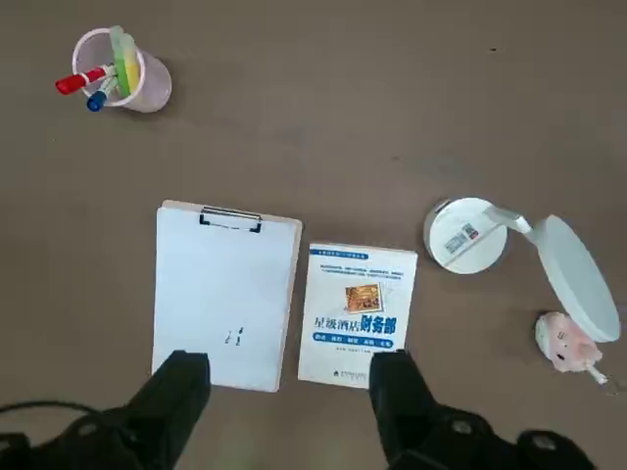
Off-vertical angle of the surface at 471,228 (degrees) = 88
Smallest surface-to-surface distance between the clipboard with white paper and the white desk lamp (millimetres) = 190
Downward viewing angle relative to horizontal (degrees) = 78
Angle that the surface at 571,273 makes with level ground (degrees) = 55
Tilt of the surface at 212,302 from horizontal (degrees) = 2
